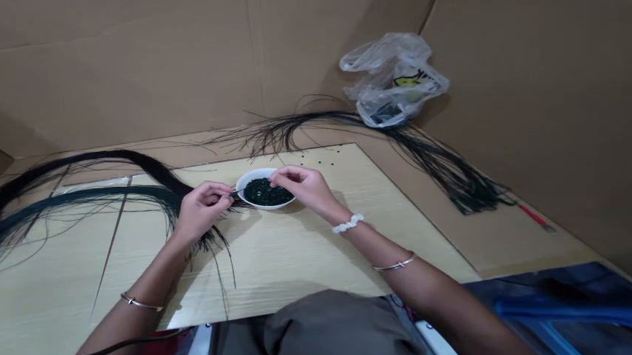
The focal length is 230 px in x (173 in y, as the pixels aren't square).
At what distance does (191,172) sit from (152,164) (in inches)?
4.21

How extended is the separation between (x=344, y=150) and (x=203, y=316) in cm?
50.3

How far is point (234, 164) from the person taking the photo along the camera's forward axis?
1.677ft

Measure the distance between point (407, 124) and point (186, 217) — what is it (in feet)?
1.965

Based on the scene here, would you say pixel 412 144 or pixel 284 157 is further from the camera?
pixel 412 144

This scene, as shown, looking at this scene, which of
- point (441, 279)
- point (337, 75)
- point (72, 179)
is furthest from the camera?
point (337, 75)

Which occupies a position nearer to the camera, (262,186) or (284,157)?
(262,186)

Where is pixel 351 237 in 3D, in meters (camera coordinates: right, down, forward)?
(0.044, 0.111, 0.350)

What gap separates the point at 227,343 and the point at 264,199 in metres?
0.339

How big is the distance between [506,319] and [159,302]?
3.878 ft

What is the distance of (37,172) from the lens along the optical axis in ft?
1.371

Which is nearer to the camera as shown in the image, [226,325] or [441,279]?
[441,279]

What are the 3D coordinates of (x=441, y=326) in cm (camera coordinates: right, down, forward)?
(13.4, 22.3, 30.5)

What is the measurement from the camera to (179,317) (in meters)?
0.273

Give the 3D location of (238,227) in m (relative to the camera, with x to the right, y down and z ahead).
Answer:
(-0.137, 0.118, 0.391)

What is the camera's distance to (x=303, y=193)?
343 millimetres

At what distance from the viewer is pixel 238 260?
34.6 cm

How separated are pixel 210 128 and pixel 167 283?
0.513 m

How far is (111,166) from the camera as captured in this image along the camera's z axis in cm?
45.5

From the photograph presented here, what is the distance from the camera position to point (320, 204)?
13.49 inches

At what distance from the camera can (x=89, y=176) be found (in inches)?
16.75

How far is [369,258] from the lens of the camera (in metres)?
0.349

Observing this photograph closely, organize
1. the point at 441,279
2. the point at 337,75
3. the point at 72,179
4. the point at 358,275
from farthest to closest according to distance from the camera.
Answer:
the point at 337,75 → the point at 72,179 → the point at 358,275 → the point at 441,279
